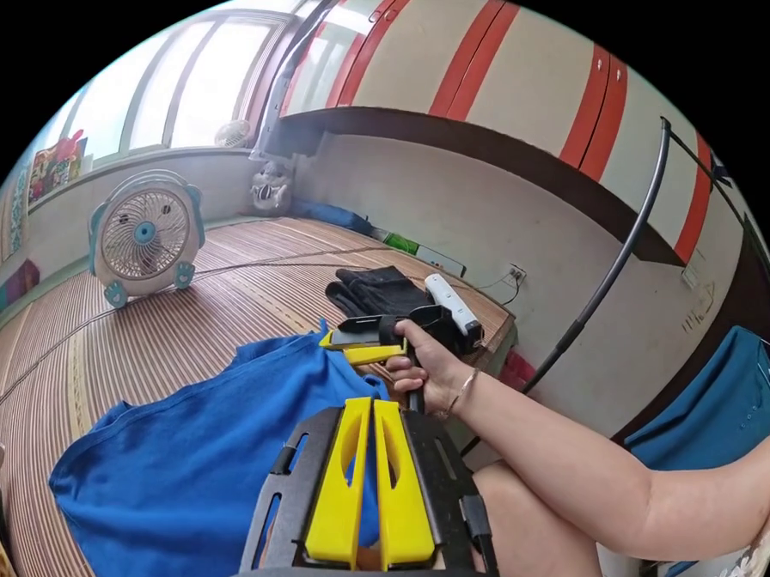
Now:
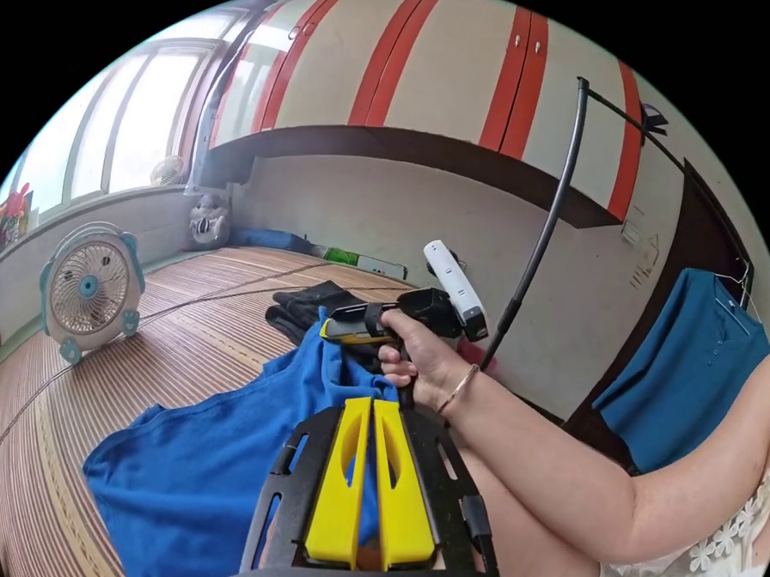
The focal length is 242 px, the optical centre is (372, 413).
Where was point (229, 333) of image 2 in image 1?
[286, 301]
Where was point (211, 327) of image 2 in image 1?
[268, 293]
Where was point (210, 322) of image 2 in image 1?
[267, 287]
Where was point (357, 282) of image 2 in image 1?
[417, 272]
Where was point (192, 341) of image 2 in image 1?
[247, 303]
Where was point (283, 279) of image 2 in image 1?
[343, 257]
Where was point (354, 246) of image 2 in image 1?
[415, 236]
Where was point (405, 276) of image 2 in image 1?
[462, 273]
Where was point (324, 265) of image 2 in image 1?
[384, 250]
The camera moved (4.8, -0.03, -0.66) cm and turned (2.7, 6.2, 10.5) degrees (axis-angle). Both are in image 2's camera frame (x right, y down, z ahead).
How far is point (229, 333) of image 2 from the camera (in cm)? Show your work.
Same point in image 1: (286, 301)
Lens distortion: too large to triangulate
Depth ≈ 53.6 cm
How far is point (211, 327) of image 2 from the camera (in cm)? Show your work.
Same point in image 1: (268, 293)
Lens distortion: too large to triangulate
Depth ≈ 54.3 cm
